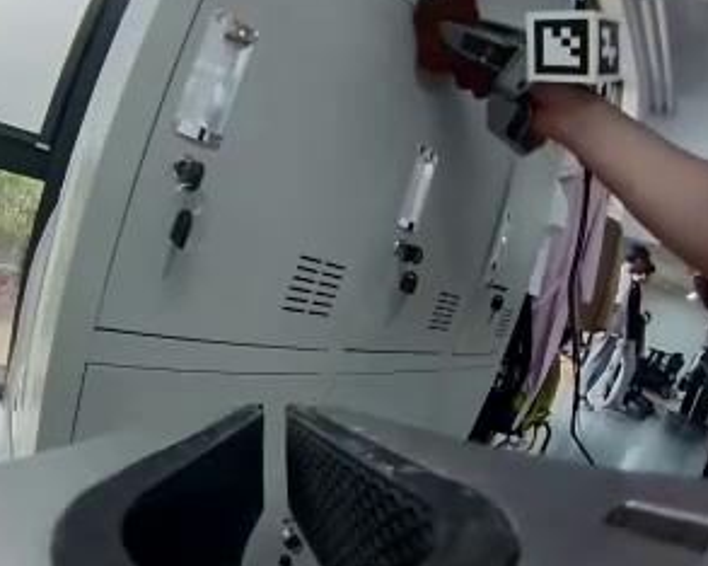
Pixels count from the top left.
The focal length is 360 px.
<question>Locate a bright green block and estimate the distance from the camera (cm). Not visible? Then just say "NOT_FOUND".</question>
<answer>NOT_FOUND</answer>
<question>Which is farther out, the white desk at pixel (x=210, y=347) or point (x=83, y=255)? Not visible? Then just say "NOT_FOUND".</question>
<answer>NOT_FOUND</answer>
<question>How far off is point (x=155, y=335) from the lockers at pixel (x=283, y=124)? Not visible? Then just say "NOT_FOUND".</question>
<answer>about 21.3 centimetres</answer>
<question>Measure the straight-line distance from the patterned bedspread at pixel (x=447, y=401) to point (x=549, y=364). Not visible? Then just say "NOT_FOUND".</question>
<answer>NOT_FOUND</answer>
